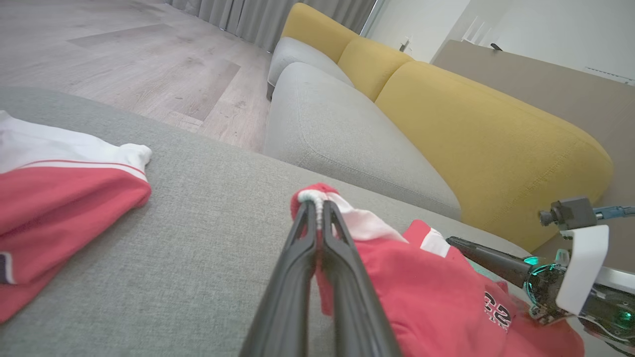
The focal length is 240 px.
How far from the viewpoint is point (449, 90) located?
102.2cm

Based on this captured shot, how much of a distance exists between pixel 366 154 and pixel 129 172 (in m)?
0.524

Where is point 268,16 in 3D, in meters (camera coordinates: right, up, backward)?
(-0.613, 2.133, -2.934)

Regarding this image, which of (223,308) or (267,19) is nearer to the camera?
(223,308)

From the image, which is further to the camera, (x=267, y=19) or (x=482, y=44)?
(x=267, y=19)

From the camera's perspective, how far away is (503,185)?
697 millimetres

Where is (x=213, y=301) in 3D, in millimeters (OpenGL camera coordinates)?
(-69, -74, -158)

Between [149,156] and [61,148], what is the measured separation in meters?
0.063

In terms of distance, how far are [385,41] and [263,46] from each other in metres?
1.604

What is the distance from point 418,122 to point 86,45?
1.654 meters

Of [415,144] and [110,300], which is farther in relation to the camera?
[415,144]

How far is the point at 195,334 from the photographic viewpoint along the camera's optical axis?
0.459 feet

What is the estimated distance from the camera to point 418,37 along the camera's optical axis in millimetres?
1890

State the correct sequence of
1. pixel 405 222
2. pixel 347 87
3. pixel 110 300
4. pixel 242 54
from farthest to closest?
pixel 242 54, pixel 347 87, pixel 405 222, pixel 110 300

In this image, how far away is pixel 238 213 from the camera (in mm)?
227

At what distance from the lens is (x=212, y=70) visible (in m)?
1.645

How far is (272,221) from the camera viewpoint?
0.238m

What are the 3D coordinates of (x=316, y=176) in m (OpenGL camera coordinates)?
(-0.002, 0.020, -0.388)

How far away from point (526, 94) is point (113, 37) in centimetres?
214.9

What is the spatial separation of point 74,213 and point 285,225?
0.506 ft

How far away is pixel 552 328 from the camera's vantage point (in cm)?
23.6

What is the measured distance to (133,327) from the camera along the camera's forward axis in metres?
0.129

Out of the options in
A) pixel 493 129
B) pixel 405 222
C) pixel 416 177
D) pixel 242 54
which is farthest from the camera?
pixel 242 54
